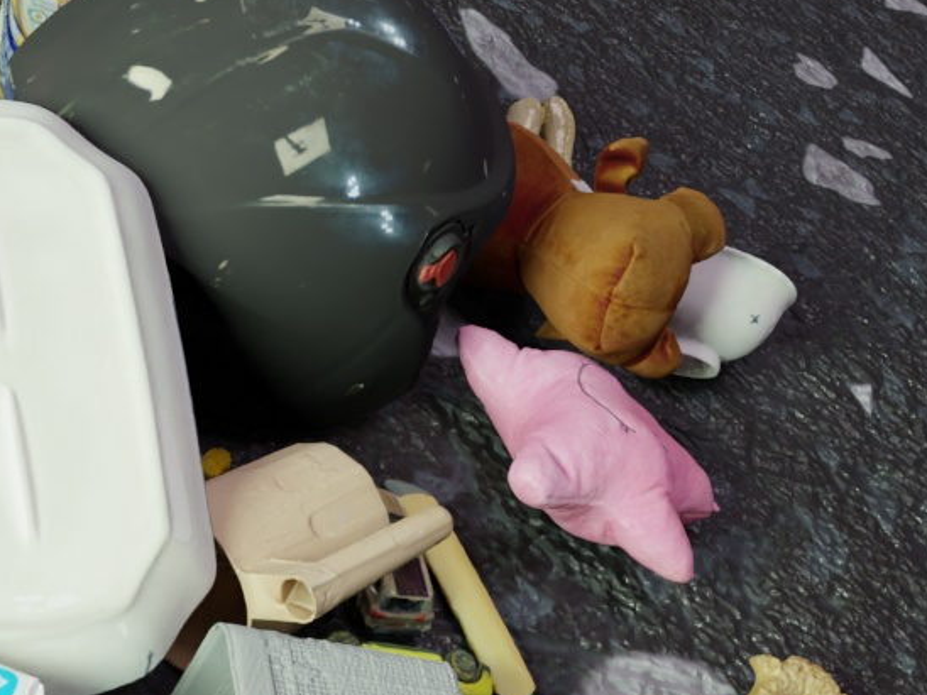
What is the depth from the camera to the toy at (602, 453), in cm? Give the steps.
Opposite edges: (458, 337), (716, 508)
True size parallel to the image plane ≈ 17.7 cm
Size in pixels = √((716 - 458)² + (508 - 337)²) = 310 px
Focal length ≈ 1550 px
Distance = focal length · true size / size in pixels = 1550 · 17.7 / 310 = 88.5 cm
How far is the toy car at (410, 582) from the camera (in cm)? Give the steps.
Opposite edges: (407, 489), (367, 638)
True size parallel to the image plane ≈ 7.9 cm
Size in pixels = √((407 - 367)² + (638 - 489)²) = 154 px
Distance = focal length · true size / size in pixels = 1550 · 7.9 / 154 = 79.5 cm
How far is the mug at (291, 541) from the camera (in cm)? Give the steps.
Opposite edges: (167, 651), (451, 533)
True size parallel to the image plane ≈ 14.1 cm
Size in pixels = √((451 - 167)² + (651 - 533)²) = 308 px
Distance = focal length · true size / size in pixels = 1550 · 14.1 / 308 = 71.0 cm
